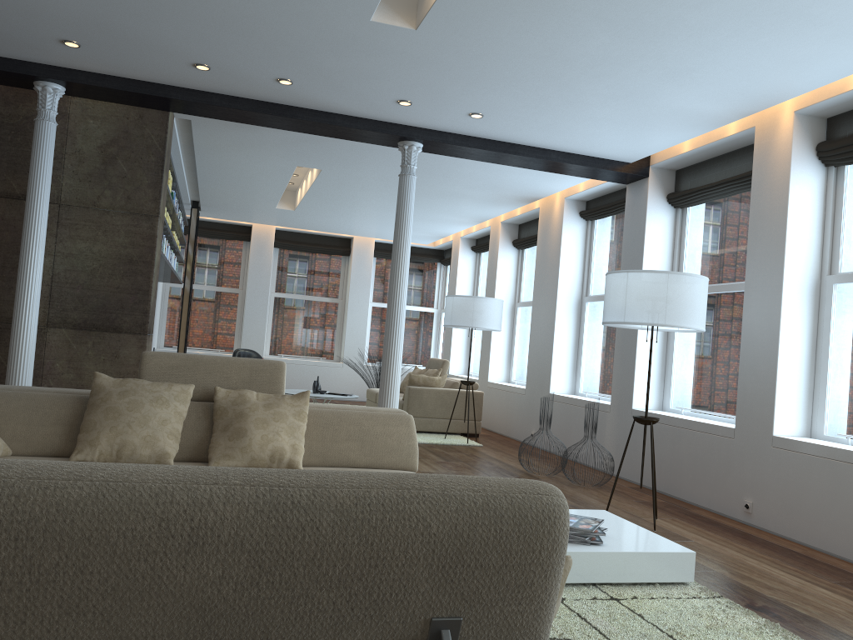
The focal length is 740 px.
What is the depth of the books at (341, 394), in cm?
929.5
